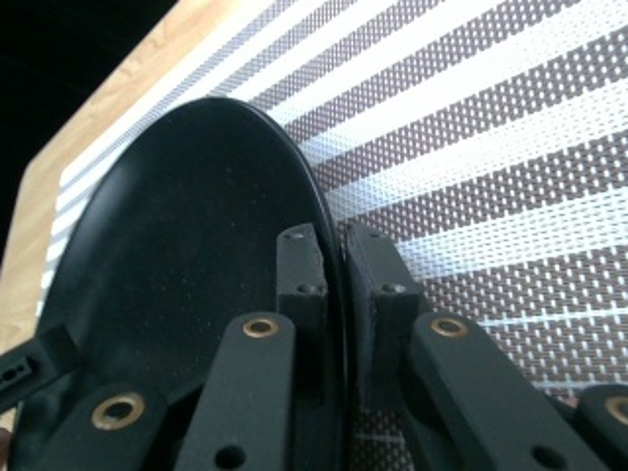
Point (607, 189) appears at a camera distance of eighty-seven millimetres.
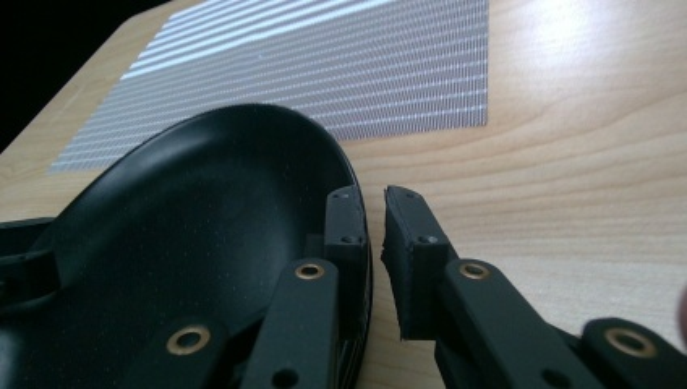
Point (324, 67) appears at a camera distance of two hundred seventy-five millimetres.
